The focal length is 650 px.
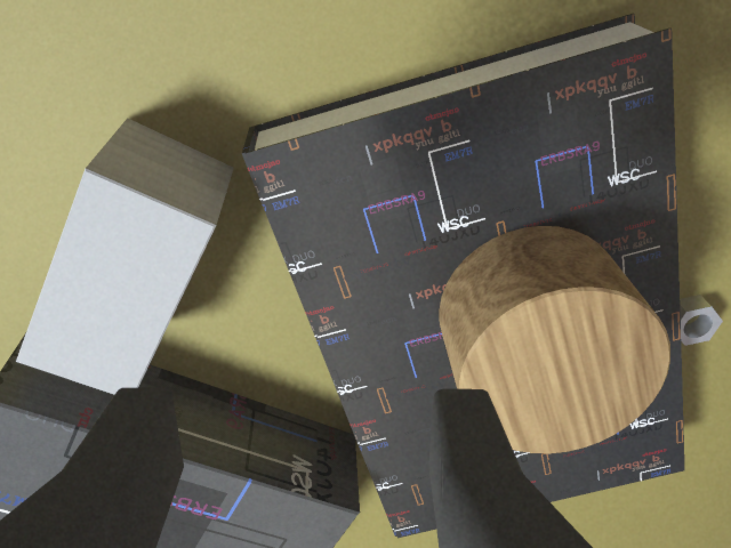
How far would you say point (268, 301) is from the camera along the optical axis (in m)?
0.236

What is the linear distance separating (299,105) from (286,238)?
0.136ft

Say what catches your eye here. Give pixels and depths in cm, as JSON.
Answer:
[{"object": "box", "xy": [223, 484], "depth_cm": 22.4}, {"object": "nut", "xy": [701, 323], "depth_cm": 24.9}, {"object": "cylinder", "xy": [553, 338], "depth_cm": 17.5}, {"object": "block", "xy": [125, 258], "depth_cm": 17.5}, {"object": "book", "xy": [459, 186], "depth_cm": 19.0}]

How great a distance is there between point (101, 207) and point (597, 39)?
146mm

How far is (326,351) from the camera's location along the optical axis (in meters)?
0.218

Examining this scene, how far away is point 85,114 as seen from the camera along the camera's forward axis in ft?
0.647

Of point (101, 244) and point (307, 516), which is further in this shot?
point (307, 516)

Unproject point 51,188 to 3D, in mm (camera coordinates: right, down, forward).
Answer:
(-101, -27, 209)

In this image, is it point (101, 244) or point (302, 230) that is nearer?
point (101, 244)

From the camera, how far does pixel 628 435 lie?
24.7 cm

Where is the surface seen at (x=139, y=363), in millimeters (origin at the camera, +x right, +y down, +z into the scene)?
(-67, 27, 194)

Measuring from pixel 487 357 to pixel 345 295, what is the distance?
53 mm

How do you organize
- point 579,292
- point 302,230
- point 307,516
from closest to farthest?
point 579,292
point 302,230
point 307,516

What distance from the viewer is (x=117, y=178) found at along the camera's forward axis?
16.6 cm

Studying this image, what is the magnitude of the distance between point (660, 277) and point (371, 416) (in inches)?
4.29

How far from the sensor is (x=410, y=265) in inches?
7.99

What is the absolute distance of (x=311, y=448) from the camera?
0.252m

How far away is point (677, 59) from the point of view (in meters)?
0.200
